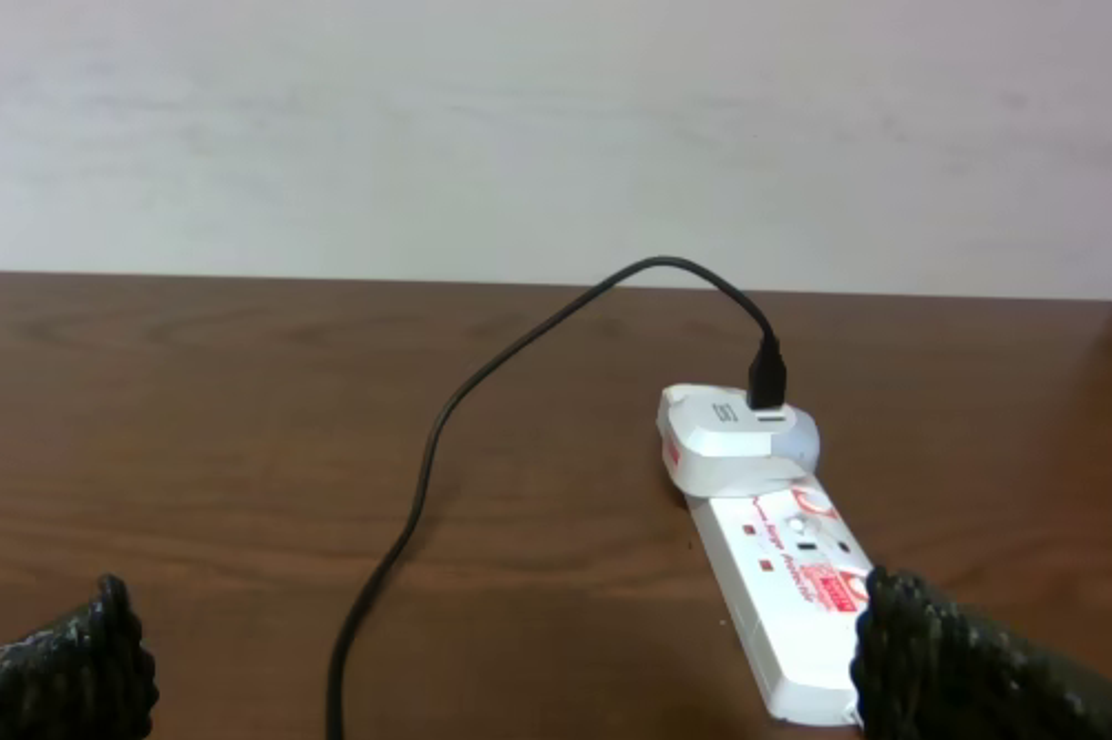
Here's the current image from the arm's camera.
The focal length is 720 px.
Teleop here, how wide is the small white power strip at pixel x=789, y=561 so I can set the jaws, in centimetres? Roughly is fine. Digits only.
6

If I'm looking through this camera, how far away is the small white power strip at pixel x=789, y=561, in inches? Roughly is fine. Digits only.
12

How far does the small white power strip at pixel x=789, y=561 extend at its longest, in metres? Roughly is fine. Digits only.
0.16

